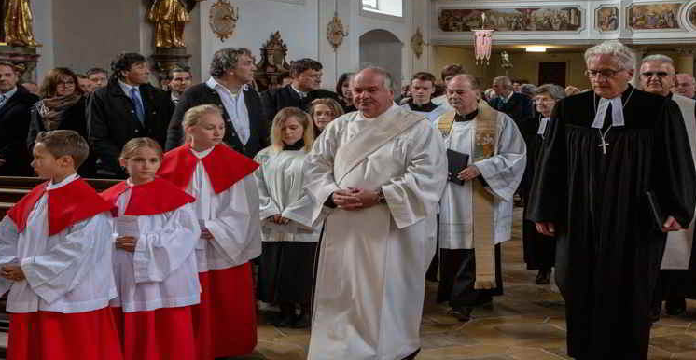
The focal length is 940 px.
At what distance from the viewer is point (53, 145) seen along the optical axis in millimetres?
4080

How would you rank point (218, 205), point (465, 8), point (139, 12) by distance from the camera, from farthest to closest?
point (465, 8) > point (139, 12) > point (218, 205)

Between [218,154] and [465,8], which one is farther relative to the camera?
[465,8]

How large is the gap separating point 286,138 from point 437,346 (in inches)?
60.8

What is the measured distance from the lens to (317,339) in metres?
4.64

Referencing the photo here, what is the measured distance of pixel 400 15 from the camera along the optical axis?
21150 mm

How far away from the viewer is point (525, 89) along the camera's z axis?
13246 millimetres

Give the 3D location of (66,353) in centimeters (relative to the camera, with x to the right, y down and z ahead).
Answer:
(-120, 74, 408)

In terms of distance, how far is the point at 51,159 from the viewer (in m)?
4.07

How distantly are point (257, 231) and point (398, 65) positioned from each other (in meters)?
16.6

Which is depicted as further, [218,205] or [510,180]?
[510,180]

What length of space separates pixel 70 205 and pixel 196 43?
10831 mm

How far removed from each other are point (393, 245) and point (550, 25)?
18.5m

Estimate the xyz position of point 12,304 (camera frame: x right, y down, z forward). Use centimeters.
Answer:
(-142, 53, 405)

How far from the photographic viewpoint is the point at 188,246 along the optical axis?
14.7 ft

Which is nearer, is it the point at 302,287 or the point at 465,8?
the point at 302,287

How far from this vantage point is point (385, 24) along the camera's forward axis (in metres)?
20.4

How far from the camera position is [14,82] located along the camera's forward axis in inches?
282

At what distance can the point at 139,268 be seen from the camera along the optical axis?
14.4ft

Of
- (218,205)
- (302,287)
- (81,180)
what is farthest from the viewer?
(302,287)

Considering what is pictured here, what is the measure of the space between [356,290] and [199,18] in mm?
10629

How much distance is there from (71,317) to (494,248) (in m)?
3.01

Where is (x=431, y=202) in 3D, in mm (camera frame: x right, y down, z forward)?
(409, 112, 4572)
